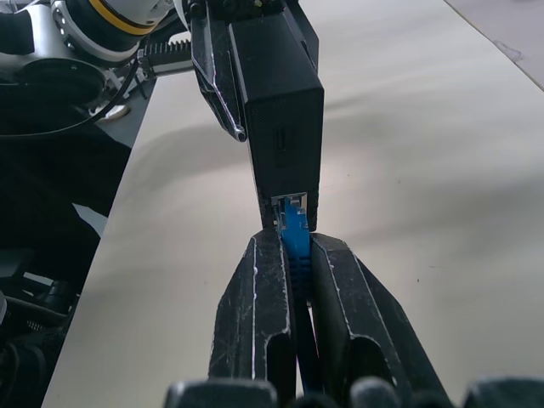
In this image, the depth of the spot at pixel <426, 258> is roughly 8.0in.
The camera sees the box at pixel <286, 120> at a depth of 3.1in.
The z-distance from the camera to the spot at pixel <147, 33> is 10.2in.
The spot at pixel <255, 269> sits 2.8in from the camera.
